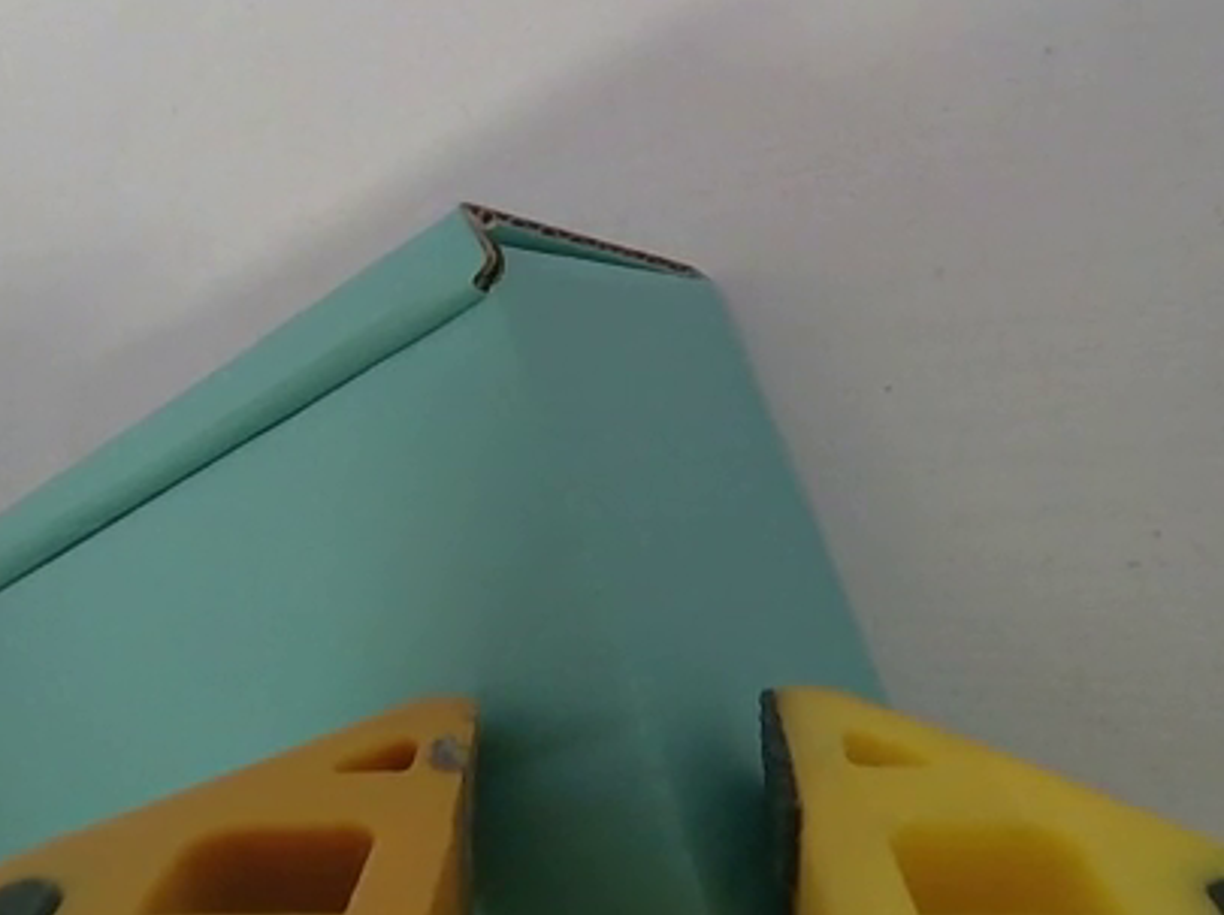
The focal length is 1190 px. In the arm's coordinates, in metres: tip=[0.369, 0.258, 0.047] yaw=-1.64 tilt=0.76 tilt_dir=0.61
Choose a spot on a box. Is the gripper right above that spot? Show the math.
Box: at (494, 475)
Going straight down, the gripper lands at: (644, 769)
Error right in the image: about -0.010 m
Error up in the image: about 0.023 m
Image right, in the arm's axes = (cos(yaw), sin(yaw)) = (cos(-1.64), sin(-1.64)) = (-0.069, -0.998)
Image up, in the arm's axes = (-sin(yaw), cos(yaw)) = (0.998, -0.069)
Move = error right * image right + error up * image up = -0.010 * (-0.069, -0.998) + 0.023 * (0.998, -0.069) = (0.024, 0.008) m
New position = tip + move = (0.369, 0.258) + (0.024, 0.008) = (0.393, 0.266) m
Length of the move = sqrt(0.024^2 + 0.008^2) = 0.025 m
Lined up (within 0.02 m)? 0.025 >= 0.02, so no
